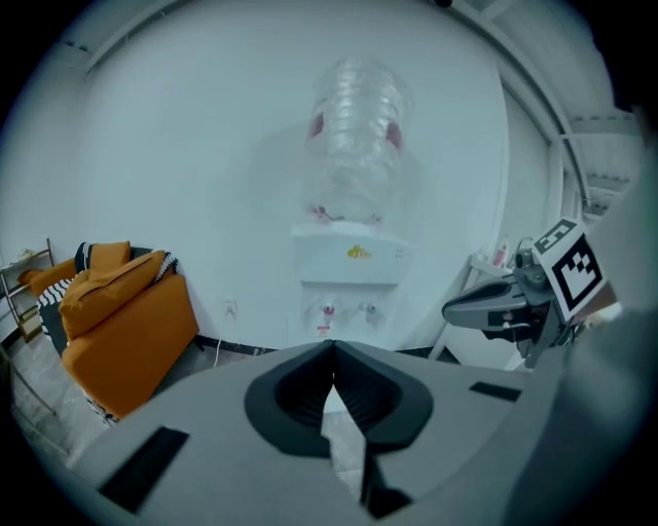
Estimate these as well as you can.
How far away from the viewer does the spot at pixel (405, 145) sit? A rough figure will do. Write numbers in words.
fifty-three centimetres
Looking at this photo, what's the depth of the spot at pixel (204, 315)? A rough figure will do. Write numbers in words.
seventy-three centimetres
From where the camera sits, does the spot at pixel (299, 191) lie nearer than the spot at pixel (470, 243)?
yep
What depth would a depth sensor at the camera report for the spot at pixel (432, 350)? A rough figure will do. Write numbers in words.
ninety-three centimetres
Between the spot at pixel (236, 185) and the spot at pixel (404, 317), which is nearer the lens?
the spot at pixel (236, 185)
